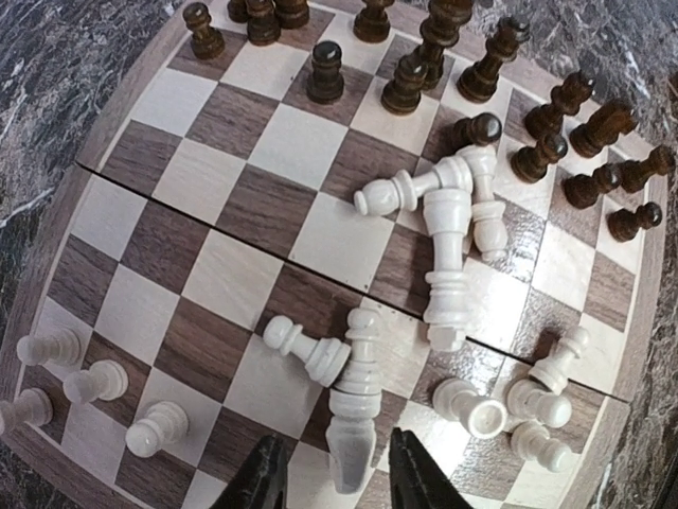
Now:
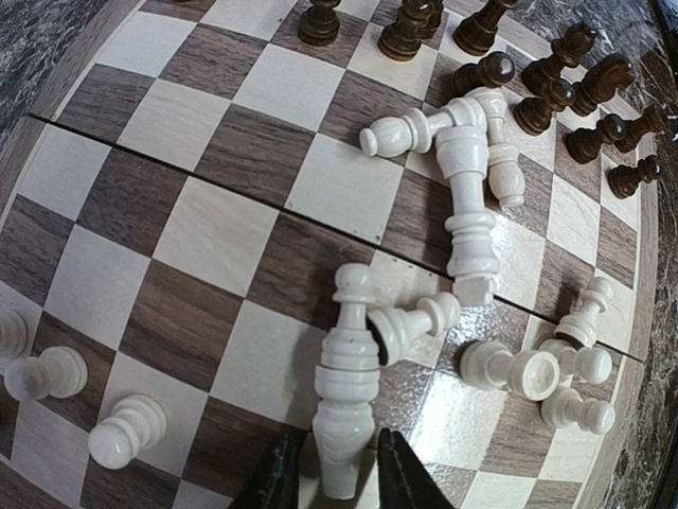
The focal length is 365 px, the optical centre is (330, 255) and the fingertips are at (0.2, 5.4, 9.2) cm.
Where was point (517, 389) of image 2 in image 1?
[466, 428]
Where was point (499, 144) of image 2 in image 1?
[483, 202]
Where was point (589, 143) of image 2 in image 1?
[585, 191]
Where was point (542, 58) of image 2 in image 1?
[545, 104]
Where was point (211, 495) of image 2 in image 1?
[219, 483]
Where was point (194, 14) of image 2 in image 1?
[215, 72]
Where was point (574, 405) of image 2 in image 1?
[538, 441]
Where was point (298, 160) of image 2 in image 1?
[301, 217]
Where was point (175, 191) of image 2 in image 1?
[199, 241]
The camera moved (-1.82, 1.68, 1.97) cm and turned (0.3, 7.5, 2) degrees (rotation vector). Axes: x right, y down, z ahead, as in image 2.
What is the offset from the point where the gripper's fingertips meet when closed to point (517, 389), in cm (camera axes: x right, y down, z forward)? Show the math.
In image 1: (466, 428)
Lens distortion: large, but it has little effect on this depth
With the camera's turn undone = (466, 428) rotated by (-0.3, -7.5, -2) degrees = (420, 420)
Shift in x = 420 − 517 = -97 px
Pixels from centre = 420 − 330 = 90 px
Depth = (focal length × move right − pixels from centre × move ahead) / shift = (365 × (-1.82) − 90 × 1.97) / (-97) = (-664.3 − 177.3) / (-97) = -841.6 / (-97) = 8.7 cm
Right of the camera ≈ 5.2 cm
Down from the camera ≈ 3.7 cm
Offset = (right, down, depth) − fingertips = (5.2, 3.7, 8.7) − (0.2, 5.4, 9.2) = (5.0, -1.7, -0.5) cm
Would closing now pinch that exact spot? maybe
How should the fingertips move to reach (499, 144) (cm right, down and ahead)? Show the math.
In image 1: (483, 202)
Lens distortion: too large to triangulate
Depth ≈ 10.8 cm
Right of the camera ≈ 5.6 cm
Down from the camera ≈ -3.7 cm
Offset = (right, down, depth) − fingertips = (5.6, -3.7, 10.8) − (0.2, 5.4, 9.2) = (5.4, -9.1, 1.6) cm
Would closing now pinch that exact spot? no
